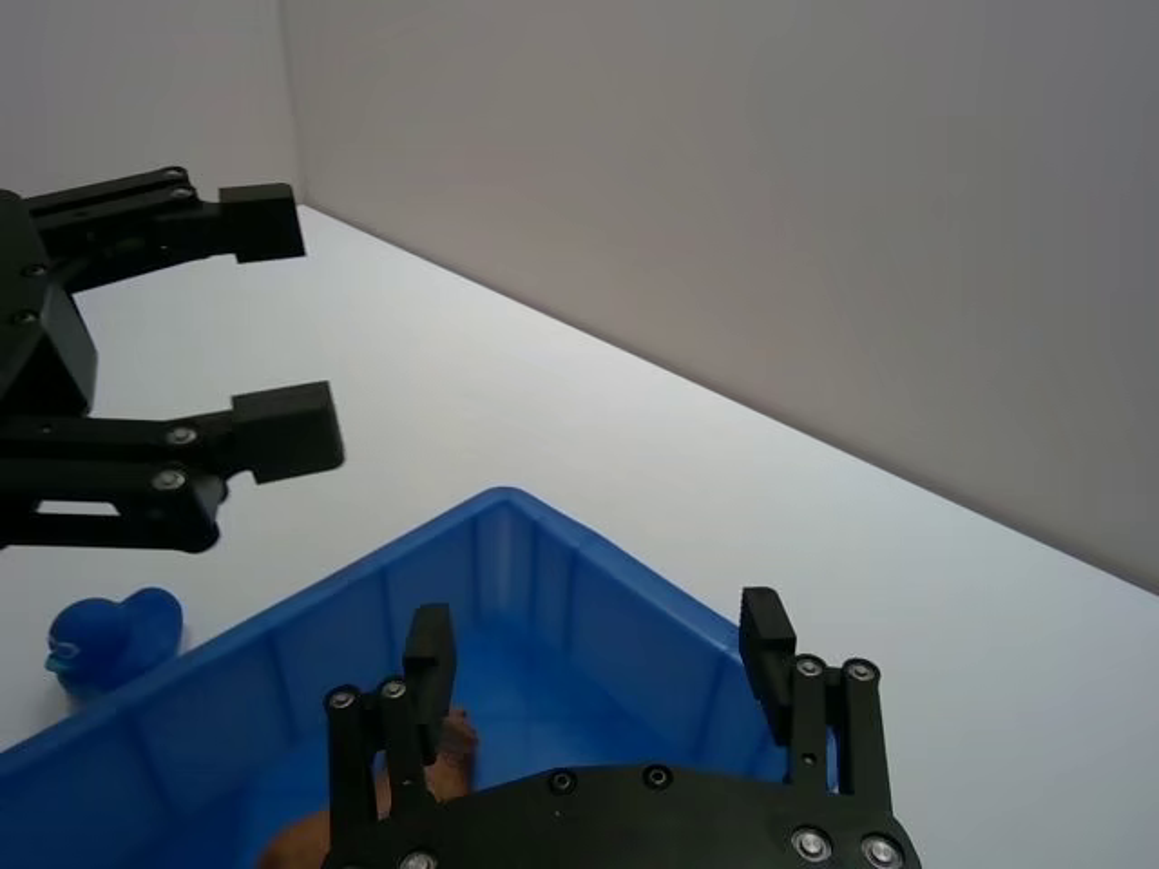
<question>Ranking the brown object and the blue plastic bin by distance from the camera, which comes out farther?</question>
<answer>blue plastic bin</answer>
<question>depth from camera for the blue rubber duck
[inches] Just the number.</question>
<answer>11.0</answer>
